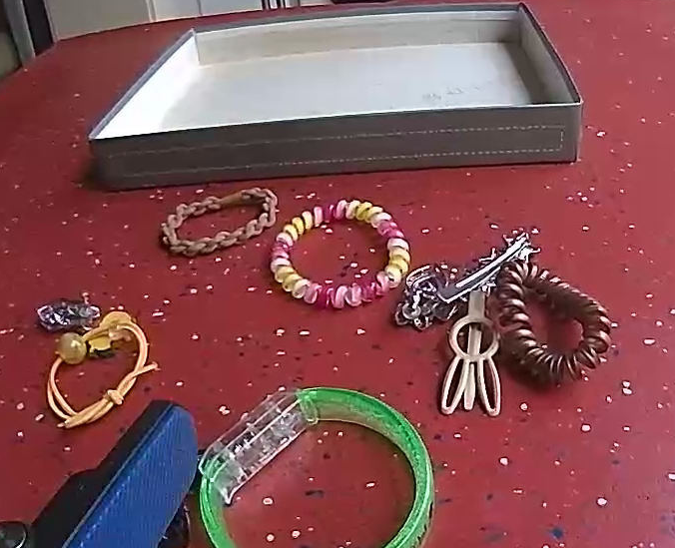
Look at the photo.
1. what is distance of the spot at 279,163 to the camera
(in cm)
34.0
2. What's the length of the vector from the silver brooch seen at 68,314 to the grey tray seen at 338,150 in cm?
16.6
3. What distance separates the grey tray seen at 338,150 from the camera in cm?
33.1
